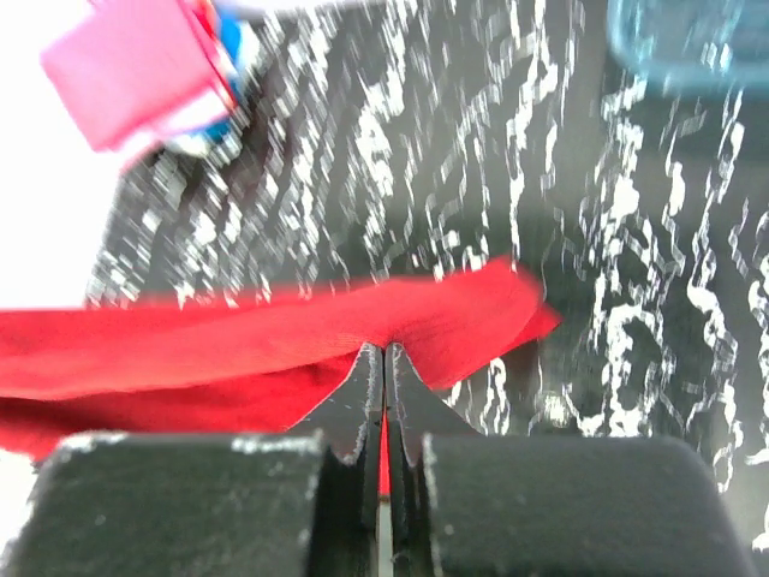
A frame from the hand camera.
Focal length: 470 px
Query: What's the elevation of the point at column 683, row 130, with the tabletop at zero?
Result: 0.0cm
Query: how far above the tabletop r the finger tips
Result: 42.1cm
